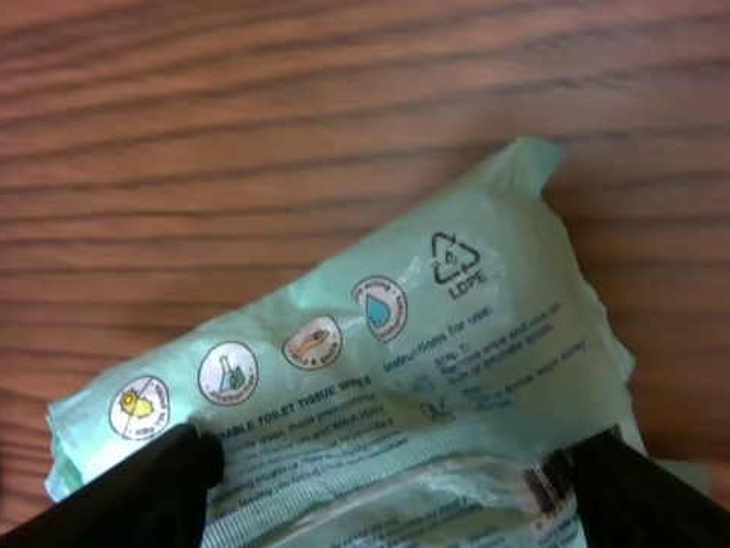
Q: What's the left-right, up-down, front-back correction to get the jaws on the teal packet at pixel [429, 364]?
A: 5 millimeters to the right, 20 millimeters up and 1 millimeter forward
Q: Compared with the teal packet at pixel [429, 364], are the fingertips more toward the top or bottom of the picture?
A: bottom
